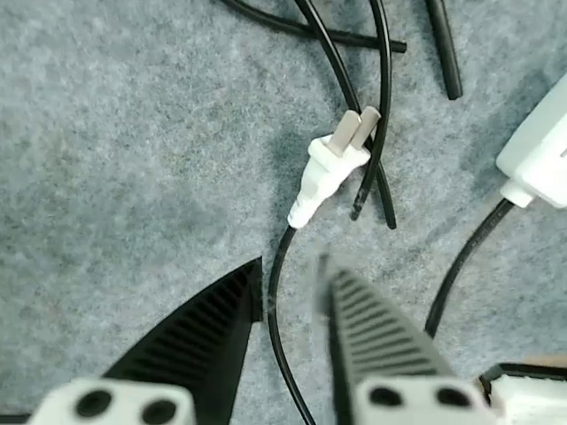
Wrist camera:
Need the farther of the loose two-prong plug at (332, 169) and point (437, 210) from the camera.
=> Point (437, 210).
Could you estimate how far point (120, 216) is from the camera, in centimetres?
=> 15.5 cm.
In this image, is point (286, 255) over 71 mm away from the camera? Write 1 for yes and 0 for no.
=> 1
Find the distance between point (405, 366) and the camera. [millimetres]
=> 81 mm.
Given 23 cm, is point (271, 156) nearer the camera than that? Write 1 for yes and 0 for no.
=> 1
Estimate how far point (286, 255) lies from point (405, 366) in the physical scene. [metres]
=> 0.096 m.
